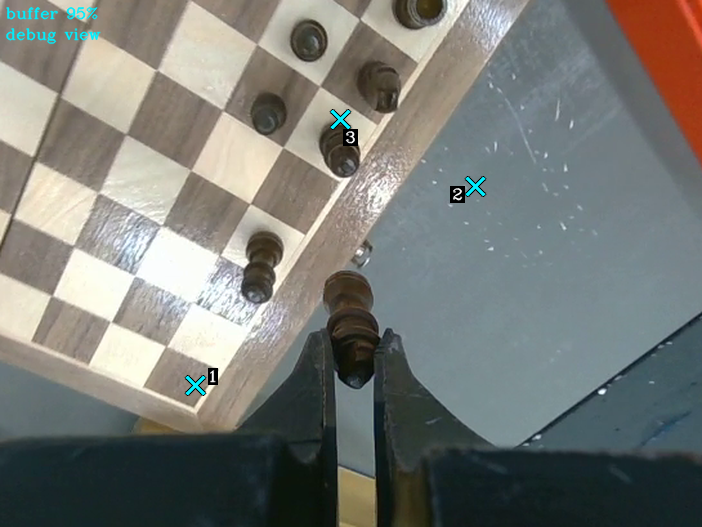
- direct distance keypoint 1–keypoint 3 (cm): 16.3
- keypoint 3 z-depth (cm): 22.2
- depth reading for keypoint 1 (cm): 27.6
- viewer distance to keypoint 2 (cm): 26.5
